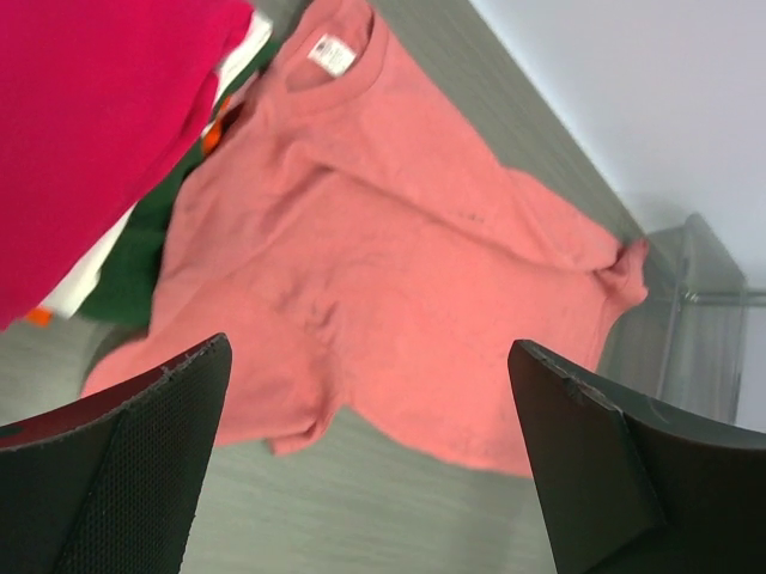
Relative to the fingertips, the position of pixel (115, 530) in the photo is lower.
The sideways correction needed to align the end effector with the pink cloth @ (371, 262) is 6 millimetres to the left.
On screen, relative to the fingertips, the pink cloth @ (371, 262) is higher.
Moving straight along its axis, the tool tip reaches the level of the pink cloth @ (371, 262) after 215 millimetres.
